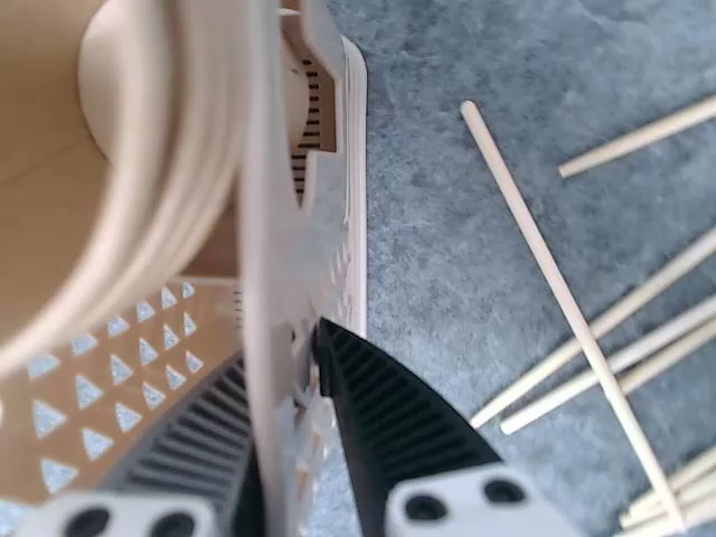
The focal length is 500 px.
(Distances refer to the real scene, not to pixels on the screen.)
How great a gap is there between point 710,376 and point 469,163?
144 mm

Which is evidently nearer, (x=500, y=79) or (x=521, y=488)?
(x=521, y=488)

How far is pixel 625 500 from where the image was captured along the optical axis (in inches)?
9.71

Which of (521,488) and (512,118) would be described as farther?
(512,118)

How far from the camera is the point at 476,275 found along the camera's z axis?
244 millimetres

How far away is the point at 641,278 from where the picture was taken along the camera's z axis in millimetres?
228

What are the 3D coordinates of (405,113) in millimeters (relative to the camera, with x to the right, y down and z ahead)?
(23, -74, 235)

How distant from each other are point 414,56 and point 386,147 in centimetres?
4.1

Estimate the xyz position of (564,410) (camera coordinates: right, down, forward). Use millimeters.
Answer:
(101, 67, 245)

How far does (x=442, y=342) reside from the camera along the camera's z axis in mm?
255

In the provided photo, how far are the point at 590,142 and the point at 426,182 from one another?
0.239 feet

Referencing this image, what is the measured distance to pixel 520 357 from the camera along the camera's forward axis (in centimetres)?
24.7

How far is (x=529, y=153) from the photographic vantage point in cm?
22.9

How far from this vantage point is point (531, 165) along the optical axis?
22.9 cm

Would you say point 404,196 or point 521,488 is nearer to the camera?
point 521,488

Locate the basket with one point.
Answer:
(263, 168)

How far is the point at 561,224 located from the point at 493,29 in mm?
91

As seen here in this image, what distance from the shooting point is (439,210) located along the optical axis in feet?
0.793
